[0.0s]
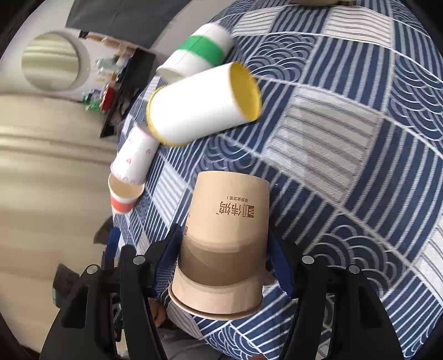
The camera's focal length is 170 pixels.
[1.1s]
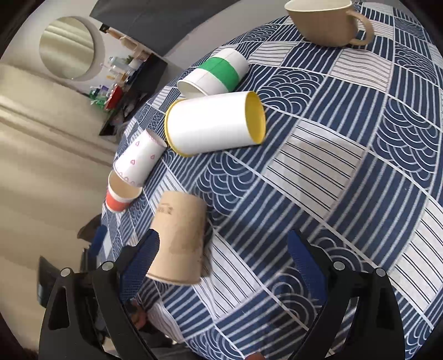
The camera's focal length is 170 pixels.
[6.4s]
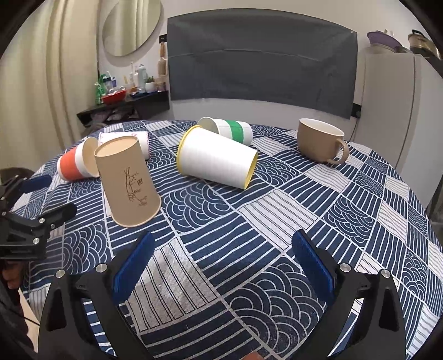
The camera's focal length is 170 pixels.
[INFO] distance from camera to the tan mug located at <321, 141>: 26.7 cm
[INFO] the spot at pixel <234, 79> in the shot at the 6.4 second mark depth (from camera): 85.5 cm
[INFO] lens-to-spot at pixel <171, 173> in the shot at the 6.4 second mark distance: 26.3 cm
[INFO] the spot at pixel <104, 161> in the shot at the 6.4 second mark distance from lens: 13.3 cm
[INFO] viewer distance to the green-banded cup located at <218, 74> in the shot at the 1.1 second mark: 18.6 cm
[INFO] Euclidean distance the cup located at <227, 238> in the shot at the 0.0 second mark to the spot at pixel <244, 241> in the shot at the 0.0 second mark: 1.0 cm
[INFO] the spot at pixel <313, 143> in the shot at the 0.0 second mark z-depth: 10.9 cm
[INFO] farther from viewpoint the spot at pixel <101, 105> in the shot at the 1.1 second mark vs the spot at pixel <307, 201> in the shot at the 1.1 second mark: the spot at pixel <101, 105> in the shot at the 1.1 second mark
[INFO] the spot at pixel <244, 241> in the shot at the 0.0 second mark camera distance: 9.1 cm
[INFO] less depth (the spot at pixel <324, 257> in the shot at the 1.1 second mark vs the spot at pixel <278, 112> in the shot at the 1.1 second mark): the spot at pixel <324, 257> in the shot at the 1.1 second mark
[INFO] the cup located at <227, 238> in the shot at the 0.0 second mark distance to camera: 9.0 cm
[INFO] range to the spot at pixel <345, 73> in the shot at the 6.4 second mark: 63.9 cm
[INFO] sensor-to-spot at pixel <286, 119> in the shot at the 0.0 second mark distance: 12.6 cm
